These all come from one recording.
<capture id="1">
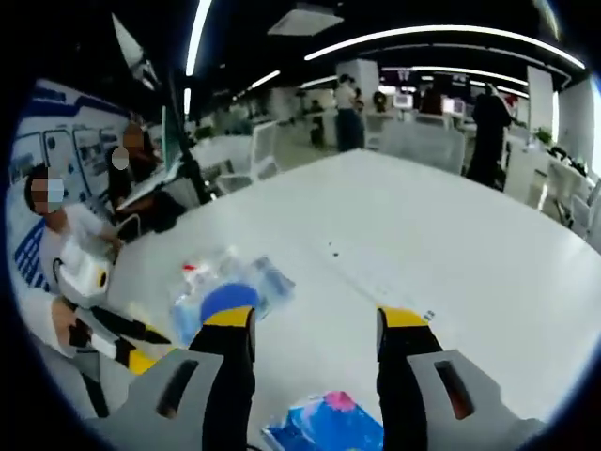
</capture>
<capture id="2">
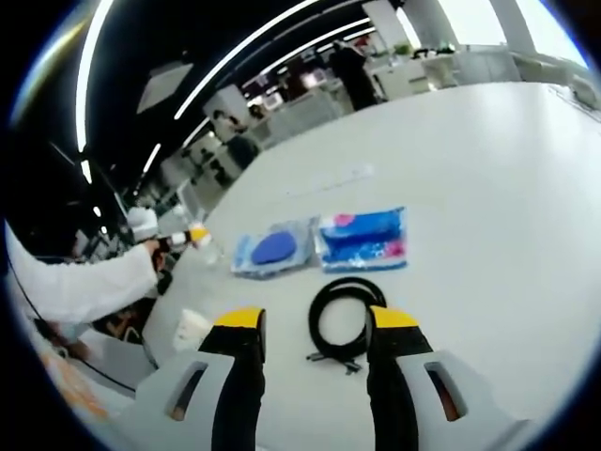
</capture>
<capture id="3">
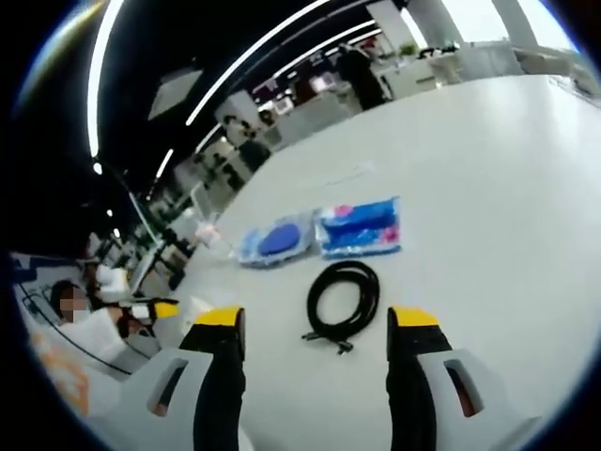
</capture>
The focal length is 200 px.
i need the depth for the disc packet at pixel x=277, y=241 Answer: 41 centimetres
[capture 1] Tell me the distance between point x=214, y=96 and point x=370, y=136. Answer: 396 centimetres
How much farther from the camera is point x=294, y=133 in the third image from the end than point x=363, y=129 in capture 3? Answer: 382 centimetres
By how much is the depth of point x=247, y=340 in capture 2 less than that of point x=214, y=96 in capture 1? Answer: 370 centimetres
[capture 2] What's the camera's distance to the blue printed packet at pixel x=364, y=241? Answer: 28 centimetres
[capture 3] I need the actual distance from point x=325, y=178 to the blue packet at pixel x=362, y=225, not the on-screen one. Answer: 26 centimetres
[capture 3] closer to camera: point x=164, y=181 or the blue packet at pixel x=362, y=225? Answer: the blue packet at pixel x=362, y=225
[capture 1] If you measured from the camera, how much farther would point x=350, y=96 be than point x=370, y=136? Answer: 55 centimetres
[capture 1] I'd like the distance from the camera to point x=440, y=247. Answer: 32 centimetres
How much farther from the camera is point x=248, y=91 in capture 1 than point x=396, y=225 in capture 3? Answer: 377 centimetres
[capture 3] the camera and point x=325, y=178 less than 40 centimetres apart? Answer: no
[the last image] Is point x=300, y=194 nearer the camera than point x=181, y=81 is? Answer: yes
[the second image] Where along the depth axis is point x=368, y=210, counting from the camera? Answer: 34 centimetres
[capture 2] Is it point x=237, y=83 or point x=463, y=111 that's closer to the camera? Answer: point x=463, y=111
